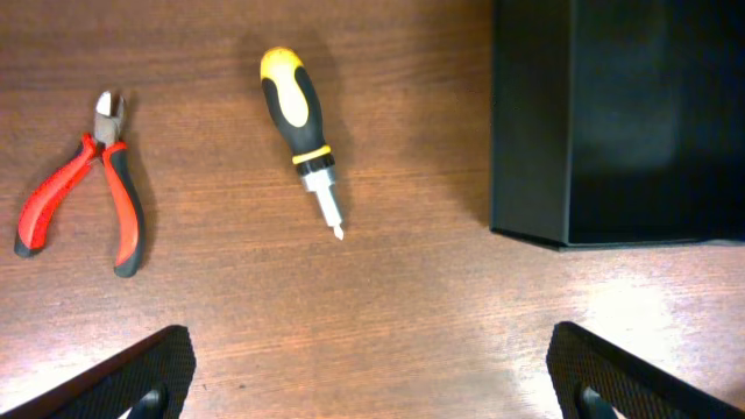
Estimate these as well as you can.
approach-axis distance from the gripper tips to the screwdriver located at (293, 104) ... 15.0 cm
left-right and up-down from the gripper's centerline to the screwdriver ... Left by 4.5 cm, up by 3.2 cm
